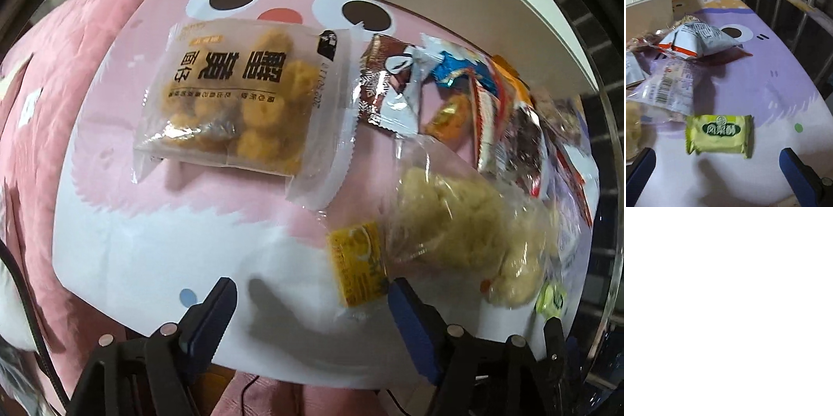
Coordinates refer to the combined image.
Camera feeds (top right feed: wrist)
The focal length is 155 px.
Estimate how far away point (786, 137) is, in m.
0.171
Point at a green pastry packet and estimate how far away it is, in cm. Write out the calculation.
Location: (719, 134)
Endpoints: (718, 152), (719, 115)
Span in pixels = √((719 - 718)² + (152 - 115)²) = 37 px
True span ≈ 4.0 cm
Distance from the camera = focal length · true span / span in pixels = 155 · 4.0 / 37 = 16.8 cm
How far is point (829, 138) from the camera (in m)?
0.168
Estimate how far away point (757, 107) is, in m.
0.192
